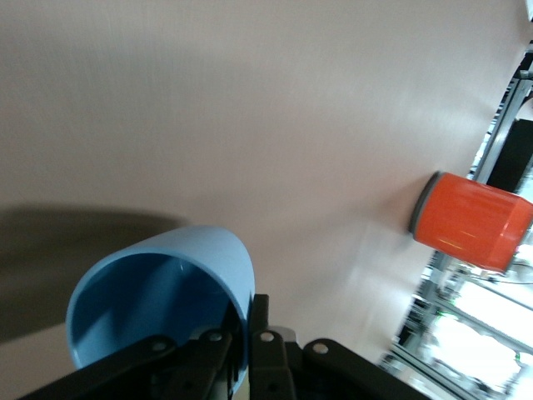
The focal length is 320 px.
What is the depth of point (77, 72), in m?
0.145
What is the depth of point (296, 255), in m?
0.356
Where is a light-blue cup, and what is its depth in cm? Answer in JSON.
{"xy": [171, 285], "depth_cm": 20.6}
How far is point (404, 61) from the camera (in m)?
0.380
